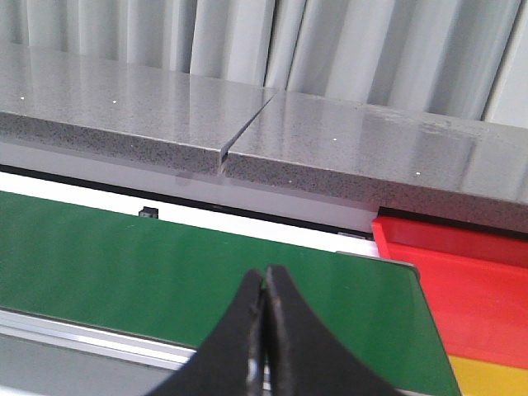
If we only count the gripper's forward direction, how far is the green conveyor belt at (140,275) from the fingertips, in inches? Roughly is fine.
Roughly 7 inches ahead of the tips.

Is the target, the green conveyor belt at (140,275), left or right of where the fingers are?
Left, I think.

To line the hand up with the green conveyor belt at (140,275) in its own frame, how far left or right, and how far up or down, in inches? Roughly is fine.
You'd move 4 inches left and 4 inches down.

